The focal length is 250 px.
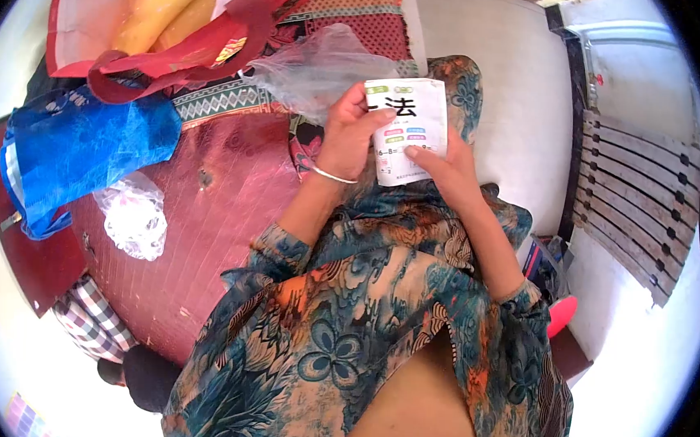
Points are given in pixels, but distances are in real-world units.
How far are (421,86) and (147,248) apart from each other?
60.3 cm

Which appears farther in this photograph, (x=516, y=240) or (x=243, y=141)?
(x=516, y=240)

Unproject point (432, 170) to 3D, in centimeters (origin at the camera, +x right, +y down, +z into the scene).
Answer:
(9.9, -5.7, 28.7)

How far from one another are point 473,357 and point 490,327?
53 mm

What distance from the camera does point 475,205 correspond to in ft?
0.898

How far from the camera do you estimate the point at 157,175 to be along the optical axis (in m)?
0.453

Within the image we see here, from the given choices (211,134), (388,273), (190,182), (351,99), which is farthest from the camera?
(190,182)

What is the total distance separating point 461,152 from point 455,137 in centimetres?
2.2

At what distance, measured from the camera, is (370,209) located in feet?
1.112

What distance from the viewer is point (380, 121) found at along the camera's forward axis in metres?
0.263

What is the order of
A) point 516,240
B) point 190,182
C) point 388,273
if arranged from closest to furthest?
1. point 388,273
2. point 190,182
3. point 516,240

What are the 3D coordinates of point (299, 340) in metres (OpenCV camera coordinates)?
(-0.034, 0.086, 0.160)

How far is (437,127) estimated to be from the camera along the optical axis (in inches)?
10.41

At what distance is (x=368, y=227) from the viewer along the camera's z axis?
312 millimetres

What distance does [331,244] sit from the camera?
12.47 inches

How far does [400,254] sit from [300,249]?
0.435 ft

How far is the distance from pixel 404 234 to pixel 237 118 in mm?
362

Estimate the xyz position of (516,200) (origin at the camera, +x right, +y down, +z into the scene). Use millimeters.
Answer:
(772, -85, 974)

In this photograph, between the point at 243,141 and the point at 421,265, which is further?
the point at 243,141

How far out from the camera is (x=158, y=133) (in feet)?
1.179

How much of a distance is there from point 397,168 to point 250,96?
0.296 m

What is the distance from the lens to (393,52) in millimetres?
361

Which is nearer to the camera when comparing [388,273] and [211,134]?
[388,273]
